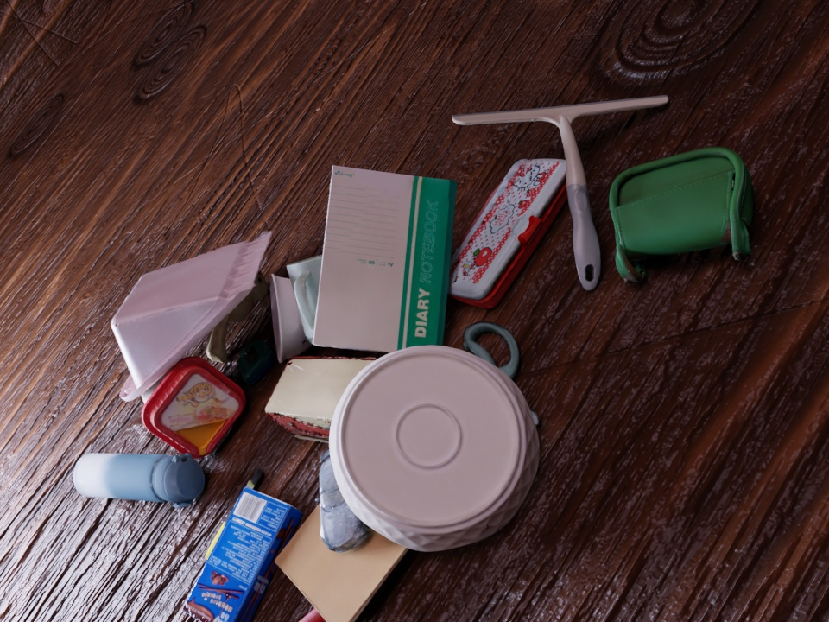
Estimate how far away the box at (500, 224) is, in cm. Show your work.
Edges: (556, 158), (463, 302)
Real size ≈ 20.1 cm
Size in pixels = √((556 − 463)² + (302 − 158)²) = 171 px
Focal length ≈ 790 px
Distance = focal length × real size ÷ size in pixels = 790 × 20.1 ÷ 171 = 92.9 cm
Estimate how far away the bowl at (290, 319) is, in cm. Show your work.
Edges: (275, 274), (288, 359)
Real size ≈ 11.4 cm
Size in pixels = √((288 − 275)² + (359 − 274)²) = 86 px
Distance = focal length × real size ÷ size in pixels = 790 × 11.4 ÷ 86 = 104.7 cm
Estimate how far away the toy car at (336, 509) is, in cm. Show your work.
Edges: (321, 454), (367, 541)
Real size ≈ 10.3 cm
Size in pixels = √((367 − 321)² + (541 − 454)²) = 98 px
Distance = focal length × real size ÷ size in pixels = 790 × 10.3 ÷ 98 = 83.0 cm
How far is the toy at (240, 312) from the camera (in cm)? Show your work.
Edges: (262, 274), (210, 360)
Real size ≈ 14.8 cm
Size in pixels = √((262 − 210)² + (360 − 274)²) = 100 px
Distance = focal length × real size ÷ size in pixels = 790 × 14.8 ÷ 100 = 116.9 cm
